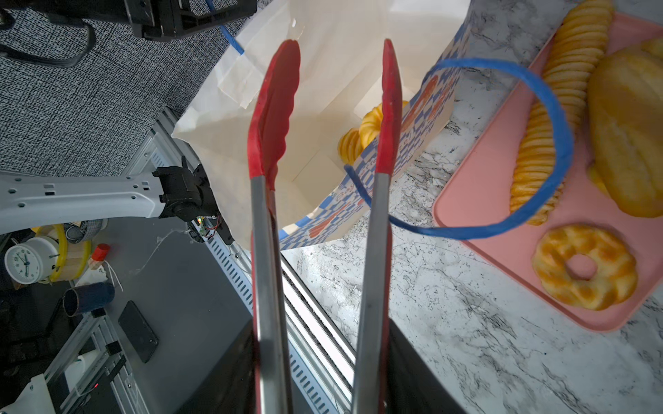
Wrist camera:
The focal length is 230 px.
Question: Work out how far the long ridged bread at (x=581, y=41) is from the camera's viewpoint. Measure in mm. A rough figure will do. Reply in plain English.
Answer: 325 mm or so.

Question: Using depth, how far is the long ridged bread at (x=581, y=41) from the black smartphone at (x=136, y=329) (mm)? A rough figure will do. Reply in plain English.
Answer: The distance is about 1016 mm.

